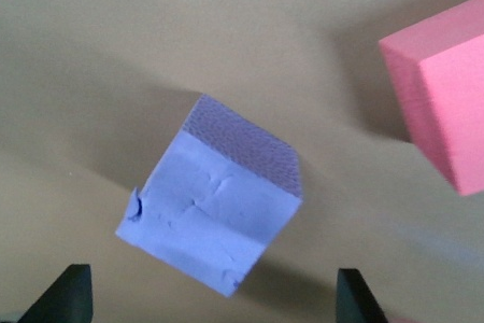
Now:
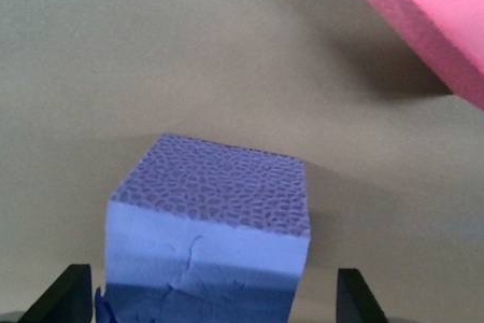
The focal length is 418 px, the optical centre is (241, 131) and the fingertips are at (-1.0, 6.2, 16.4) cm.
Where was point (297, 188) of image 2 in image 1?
[293, 168]
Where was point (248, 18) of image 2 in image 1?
[300, 38]
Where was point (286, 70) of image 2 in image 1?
[311, 84]
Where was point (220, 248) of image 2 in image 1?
[242, 187]
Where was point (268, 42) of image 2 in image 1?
[307, 60]
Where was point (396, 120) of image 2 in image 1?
[368, 145]
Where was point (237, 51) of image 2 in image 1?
[282, 56]
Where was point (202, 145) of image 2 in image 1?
[231, 114]
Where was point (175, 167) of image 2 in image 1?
[217, 123]
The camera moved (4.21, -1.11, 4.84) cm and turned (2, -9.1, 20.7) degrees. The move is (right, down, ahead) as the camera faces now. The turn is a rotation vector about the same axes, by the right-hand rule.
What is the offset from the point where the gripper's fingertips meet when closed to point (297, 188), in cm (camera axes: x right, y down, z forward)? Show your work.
In image 1: (293, 168)
Lens distortion: small
Corrected for the turn = (293, 168) rotated by (-2, 9.1, -20.7) degrees = (374, 150)
Disparity in x = 374 - 297 = 77 px
Pixels from centre = 374 - 241 = 133 px
Depth = (focal length * move right - pixels from centre * move ahead) / disparity = (418 * 4.21 - 133 * 4.84) / 77 = (1759.78 - 643.72) / 77 = 1116.06 / 77 = 14.5 cm
Right of the camera = (x - centre x) * depth / focal length = (297 - 241) * 14.5 / 418 = 1.9 cm
Down from the camera = (y - centre y) * depth / focal length = (188 - 131) * 14.5 / 418 = 2.0 cm
From the fingertips = (right, down, depth) - fingertips = (1.9, 2.0, 14.5) - (-1.0, 6.2, 16.4) = (2.9, -4.2, -1.9) cm
Is that point where the fingertips would close? no
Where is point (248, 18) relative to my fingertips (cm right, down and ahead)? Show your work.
In image 1: (300, 38)
Lens distortion: small
Corrected for the turn = (300, 38) rotated by (-2, 9.1, -20.7) degrees = (332, 23)
Disparity in x = 332 - 248 = 84 px
Pixels from centre = 332 - 241 = 91 px
Depth = (focal length * move right - pixels from centre * move ahead) / disparity = (418 * 4.21 - 91 * 4.84) / 84 = (1759.78 - 440.44) / 84 = 1319.34 / 84 = 15.7 cm
Right of the camera = (x - centre x) * depth / focal length = (248 - 241) * 15.7 / 418 = 0.3 cm
Down from the camera = (y - centre y) * depth / focal length = (18 - 131) * 15.7 / 418 = -4.2 cm
From the fingertips = (right, down, depth) - fingertips = (0.3, -4.2, 15.7) - (-1.0, 6.2, 16.4) = (1.3, -10.4, -0.7) cm
Is that point where the fingertips would close? no
